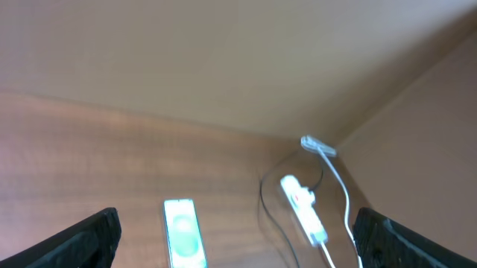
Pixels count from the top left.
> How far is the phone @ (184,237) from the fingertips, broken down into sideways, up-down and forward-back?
left 11.1 centimetres, down 33.1 centimetres and forward 27.6 centimetres
